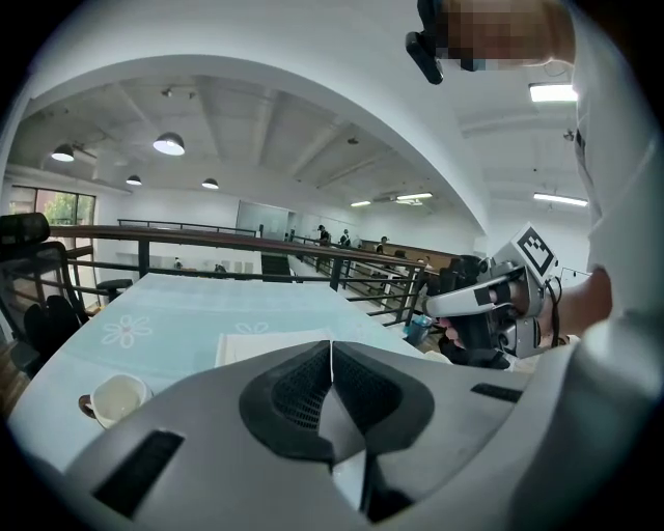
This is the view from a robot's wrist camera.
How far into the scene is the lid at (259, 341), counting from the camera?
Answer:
0.28 metres
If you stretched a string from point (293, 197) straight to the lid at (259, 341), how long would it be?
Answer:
6.58 metres
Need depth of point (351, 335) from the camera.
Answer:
0.50 metres
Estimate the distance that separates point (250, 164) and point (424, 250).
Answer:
6.89 metres
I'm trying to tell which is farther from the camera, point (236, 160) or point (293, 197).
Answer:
Point (293, 197)
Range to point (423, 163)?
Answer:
1.45 metres
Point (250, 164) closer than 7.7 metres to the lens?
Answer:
Yes
